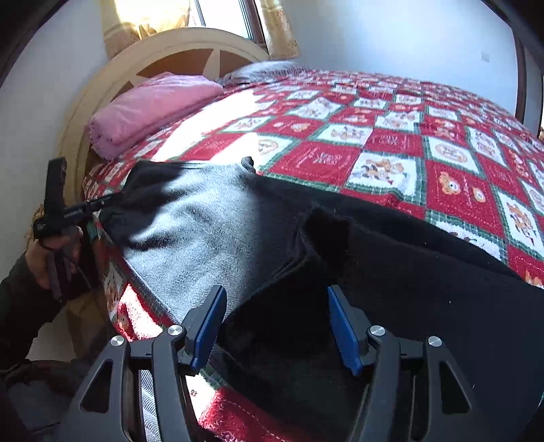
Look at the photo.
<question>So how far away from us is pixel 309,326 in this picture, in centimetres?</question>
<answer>12.1cm.</answer>
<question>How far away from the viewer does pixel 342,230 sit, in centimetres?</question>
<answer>About 13.4cm from the camera.</answer>
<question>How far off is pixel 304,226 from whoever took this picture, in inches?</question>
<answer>It's about 5.5in away.</answer>
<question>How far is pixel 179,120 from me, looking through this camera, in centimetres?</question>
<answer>It's roughly 63.0cm from the lens.</answer>
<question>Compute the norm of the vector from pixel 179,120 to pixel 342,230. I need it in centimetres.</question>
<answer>It's about 76.0cm.</answer>
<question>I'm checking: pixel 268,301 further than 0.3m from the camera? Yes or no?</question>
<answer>no</answer>
